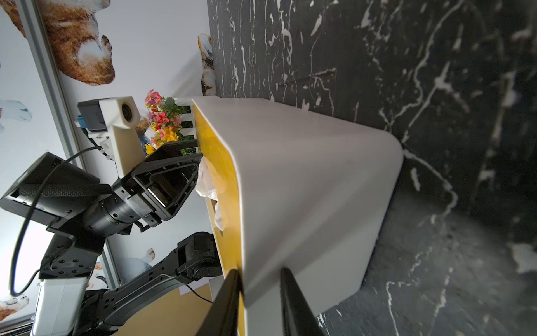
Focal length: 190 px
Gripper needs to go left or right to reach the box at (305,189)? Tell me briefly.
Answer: Right, that's it.
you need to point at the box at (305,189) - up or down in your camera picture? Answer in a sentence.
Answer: It has to go up to point at the box at (305,189).
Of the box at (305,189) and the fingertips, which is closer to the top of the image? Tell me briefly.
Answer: The box at (305,189) is nearer the top of the image than the fingertips.
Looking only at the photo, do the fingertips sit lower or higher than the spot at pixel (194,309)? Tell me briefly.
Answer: The fingertips are higher in the photo.
